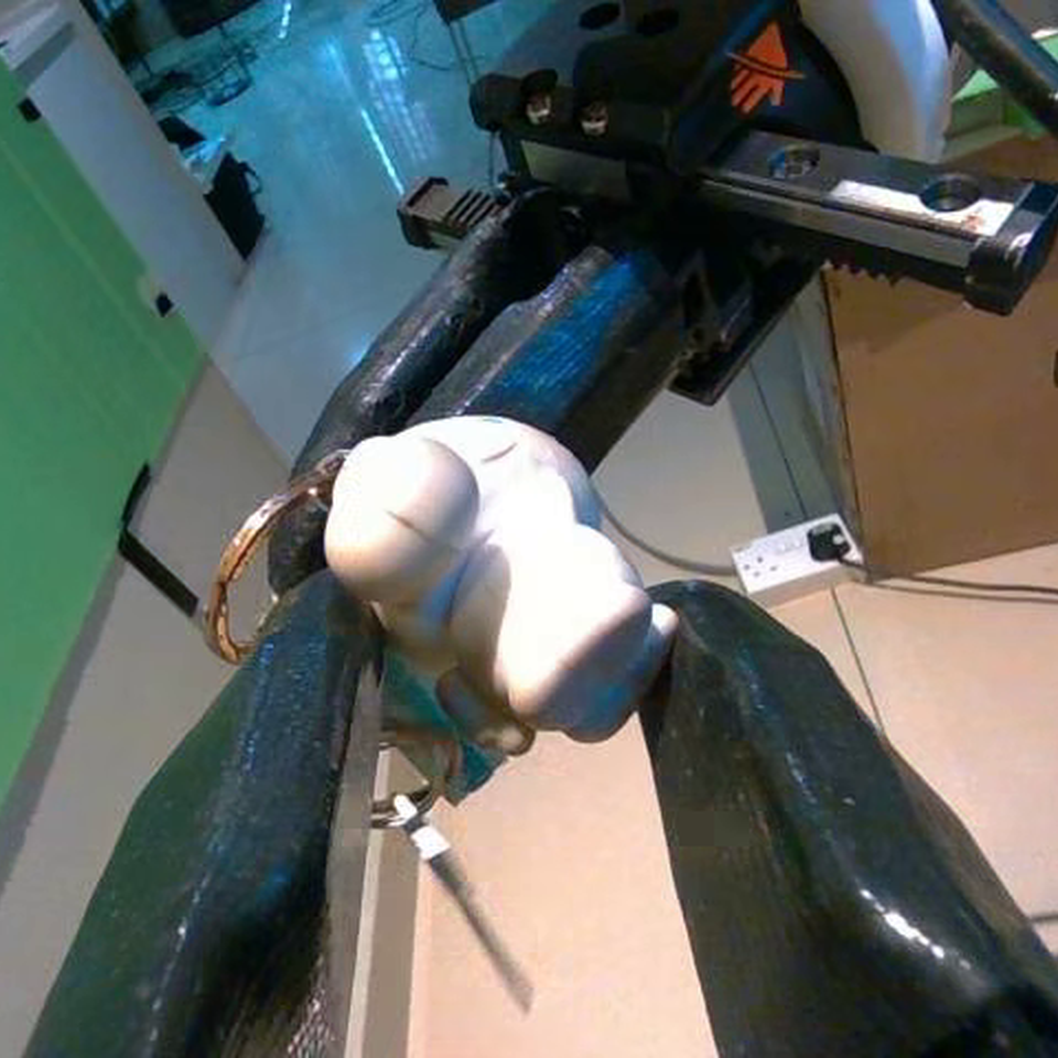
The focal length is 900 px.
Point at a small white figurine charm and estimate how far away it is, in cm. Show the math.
Pixel: (463, 534)
Endpoints: (390, 436), (620, 721)
Size in pixels = √((620 - 390)² + (721 - 436)²) = 366 px
Real size ≈ 3.6 cm
Depth = focal length · real size / size in pixels = 900 · 3.6 / 366 = 8.9 cm
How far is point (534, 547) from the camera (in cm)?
8.6
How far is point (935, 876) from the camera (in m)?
0.058
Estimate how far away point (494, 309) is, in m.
0.143
